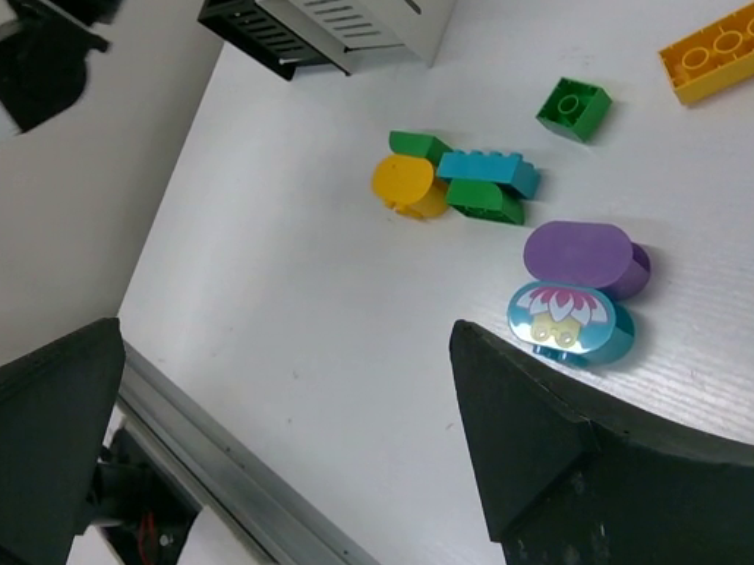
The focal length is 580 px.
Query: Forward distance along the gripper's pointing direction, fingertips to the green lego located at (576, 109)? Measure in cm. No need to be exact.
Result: The green lego located at (576, 109): 23 cm.
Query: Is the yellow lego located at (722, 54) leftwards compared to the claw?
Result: No.
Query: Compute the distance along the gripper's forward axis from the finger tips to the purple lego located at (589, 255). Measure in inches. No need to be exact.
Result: Approximately 5 in.
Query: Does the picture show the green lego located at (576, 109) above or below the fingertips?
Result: In the picture, the green lego located at (576, 109) is above the fingertips.
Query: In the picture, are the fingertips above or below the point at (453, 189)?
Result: In the picture, the fingertips are below the point at (453, 189).
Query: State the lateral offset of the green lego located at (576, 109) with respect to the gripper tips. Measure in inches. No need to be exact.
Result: From here, 7 in right.
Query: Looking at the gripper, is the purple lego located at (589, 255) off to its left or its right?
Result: Going by the photo, right.
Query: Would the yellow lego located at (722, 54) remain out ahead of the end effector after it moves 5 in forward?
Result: Yes.
